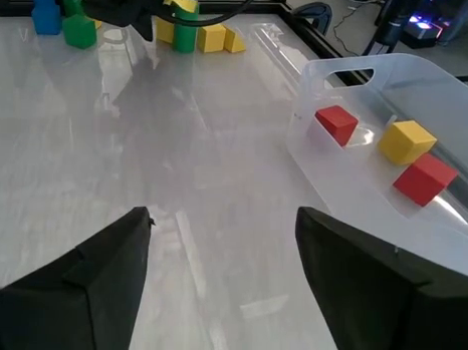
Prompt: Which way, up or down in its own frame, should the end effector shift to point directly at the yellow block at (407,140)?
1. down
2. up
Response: 1

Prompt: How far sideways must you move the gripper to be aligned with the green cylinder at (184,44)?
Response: 18 mm to the left.

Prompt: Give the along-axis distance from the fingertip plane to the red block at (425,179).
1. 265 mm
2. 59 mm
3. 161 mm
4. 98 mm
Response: 3

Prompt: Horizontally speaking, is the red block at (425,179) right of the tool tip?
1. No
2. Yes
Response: 2

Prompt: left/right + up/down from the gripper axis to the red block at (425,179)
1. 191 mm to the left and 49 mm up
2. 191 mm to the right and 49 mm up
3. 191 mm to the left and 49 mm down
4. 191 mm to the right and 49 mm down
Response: 4

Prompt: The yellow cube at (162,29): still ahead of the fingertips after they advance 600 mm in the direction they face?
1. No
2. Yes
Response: 1

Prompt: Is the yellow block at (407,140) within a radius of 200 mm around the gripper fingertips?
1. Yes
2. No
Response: 2

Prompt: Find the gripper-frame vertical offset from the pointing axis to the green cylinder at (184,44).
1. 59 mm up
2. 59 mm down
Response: 1

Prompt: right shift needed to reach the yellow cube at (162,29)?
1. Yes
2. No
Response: 2

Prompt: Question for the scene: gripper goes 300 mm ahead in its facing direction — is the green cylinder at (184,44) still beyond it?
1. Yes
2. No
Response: 1

